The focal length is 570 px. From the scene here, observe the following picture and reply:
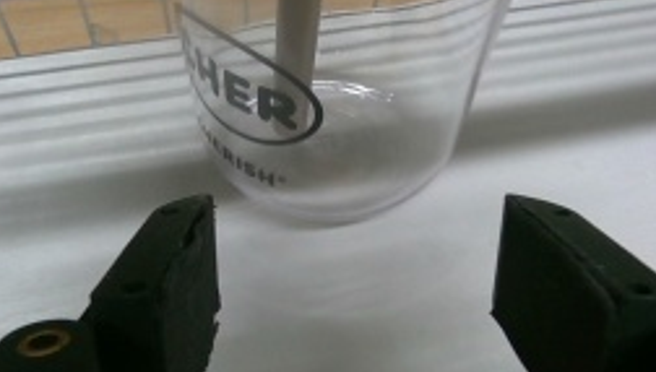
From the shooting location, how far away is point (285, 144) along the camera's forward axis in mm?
119

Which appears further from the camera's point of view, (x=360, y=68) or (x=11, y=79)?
(x=11, y=79)

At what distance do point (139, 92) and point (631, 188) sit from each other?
15.0 centimetres

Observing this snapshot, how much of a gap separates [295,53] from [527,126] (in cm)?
10.3

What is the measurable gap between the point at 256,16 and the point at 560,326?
0.221ft

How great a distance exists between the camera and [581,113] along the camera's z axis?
0.599 ft

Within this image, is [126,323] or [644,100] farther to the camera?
[644,100]

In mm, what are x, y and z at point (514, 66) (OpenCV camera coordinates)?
(62, -40, 192)

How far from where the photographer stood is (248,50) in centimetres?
10.2

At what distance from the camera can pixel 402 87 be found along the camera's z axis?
0.112m

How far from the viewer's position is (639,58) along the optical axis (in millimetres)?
200

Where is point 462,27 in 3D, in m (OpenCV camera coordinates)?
(0.024, -0.029, 0.105)

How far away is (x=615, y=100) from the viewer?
0.187 m

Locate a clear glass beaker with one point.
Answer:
[342,89]

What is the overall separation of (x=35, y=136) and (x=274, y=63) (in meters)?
0.099

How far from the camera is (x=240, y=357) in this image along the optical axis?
0.130m

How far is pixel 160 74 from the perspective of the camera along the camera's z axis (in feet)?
0.594
